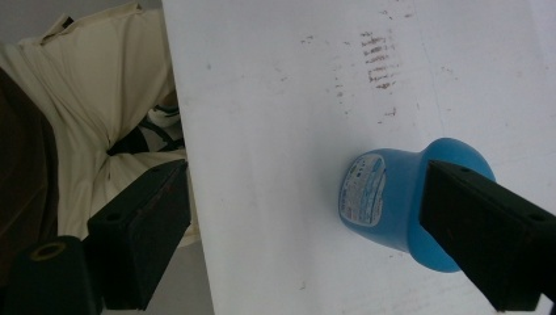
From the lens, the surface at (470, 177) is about 82 mm away.
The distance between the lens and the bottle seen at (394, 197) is 201 mm.
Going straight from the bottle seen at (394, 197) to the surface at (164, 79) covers 419 mm.
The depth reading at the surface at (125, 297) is 67 mm.
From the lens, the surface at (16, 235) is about 307 mm away.
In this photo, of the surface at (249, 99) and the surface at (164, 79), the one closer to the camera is the surface at (249, 99).
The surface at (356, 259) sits 322 mm from the camera.
